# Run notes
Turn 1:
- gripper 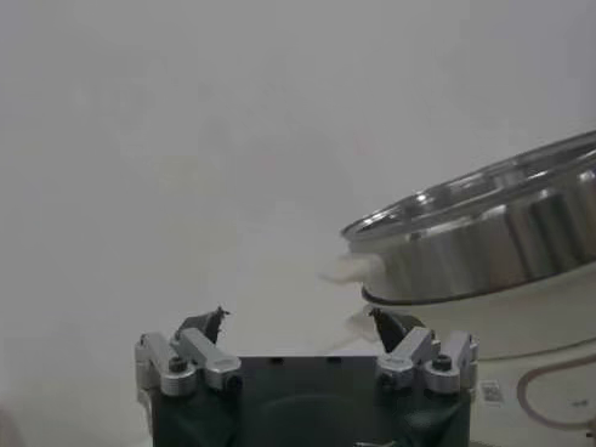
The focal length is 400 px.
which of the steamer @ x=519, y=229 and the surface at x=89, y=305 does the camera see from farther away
The surface at x=89, y=305.
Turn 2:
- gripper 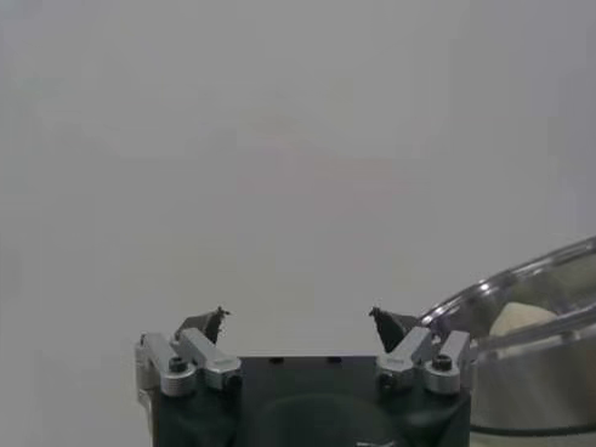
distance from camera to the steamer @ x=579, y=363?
Roughly 10.3 inches.
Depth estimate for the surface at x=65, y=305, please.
Roughly 24.1 inches.
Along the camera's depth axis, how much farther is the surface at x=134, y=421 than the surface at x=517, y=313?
Roughly 7.1 inches.
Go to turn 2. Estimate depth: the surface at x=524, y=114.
Roughly 29.9 inches.
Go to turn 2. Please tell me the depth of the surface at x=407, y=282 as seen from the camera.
Roughly 27.2 inches.
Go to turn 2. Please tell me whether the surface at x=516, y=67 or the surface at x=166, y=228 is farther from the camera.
The surface at x=516, y=67.
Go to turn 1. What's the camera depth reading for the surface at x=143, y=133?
Roughly 25.3 inches.
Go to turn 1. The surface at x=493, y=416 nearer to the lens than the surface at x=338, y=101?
Yes.
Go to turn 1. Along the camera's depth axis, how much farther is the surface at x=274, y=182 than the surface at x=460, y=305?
Roughly 14.9 inches.
